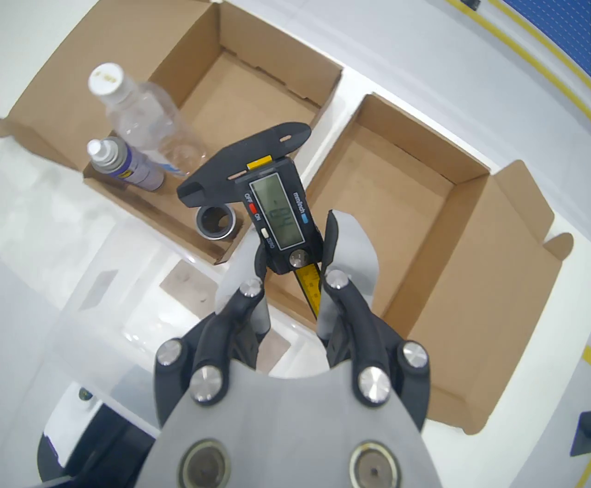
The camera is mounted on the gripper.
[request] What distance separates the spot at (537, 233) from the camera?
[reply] I'd estimate 35.0 cm.
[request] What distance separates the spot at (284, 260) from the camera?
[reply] I'd estimate 11.9 cm.
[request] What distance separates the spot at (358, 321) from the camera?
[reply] I'd estimate 7.3 cm.
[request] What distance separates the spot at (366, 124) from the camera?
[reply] I'd estimate 35.3 cm.
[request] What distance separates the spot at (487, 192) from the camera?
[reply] I'd estimate 30.1 cm.
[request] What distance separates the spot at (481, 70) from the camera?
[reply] I'd estimate 128.1 cm.
